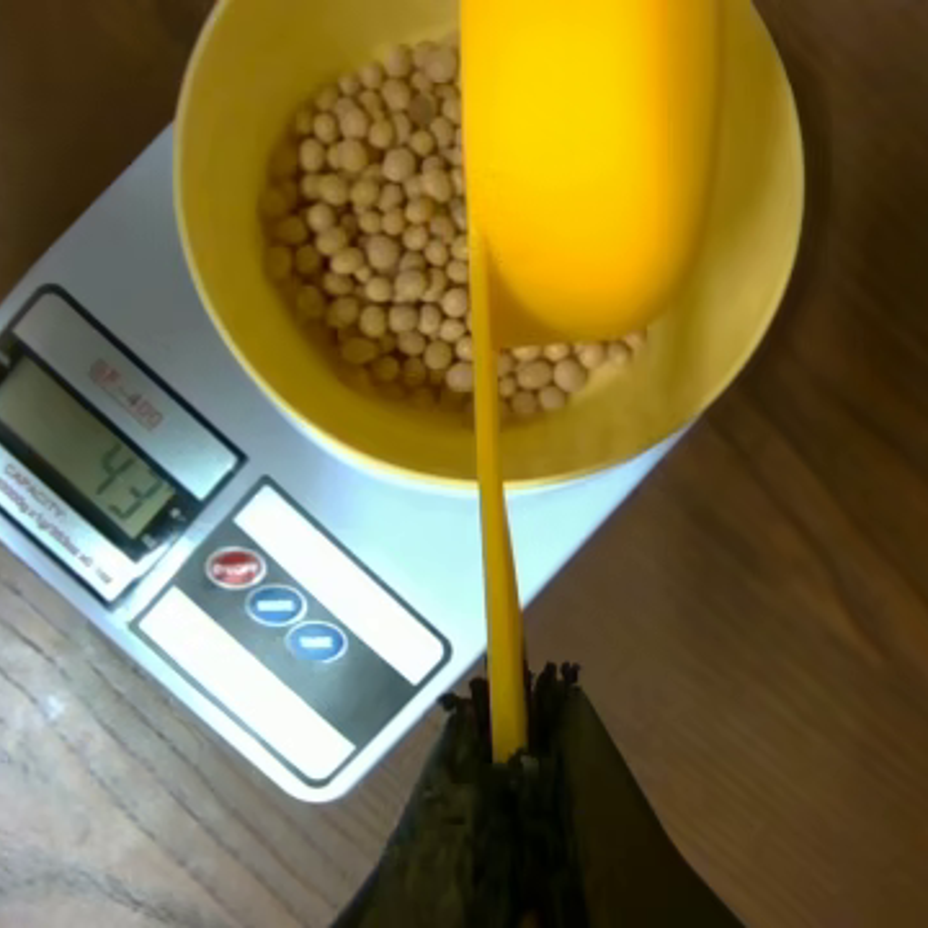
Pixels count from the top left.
> The display less wide than 4 centimeters? Write 1 for yes and 0 for no.
1
> The display, length end to end?
Probably 5.0 centimeters.
> the depth at the display?
About 21.4 centimeters.
> Given the bowl and the scale, return the one closer to the camera.
I'd say the bowl.
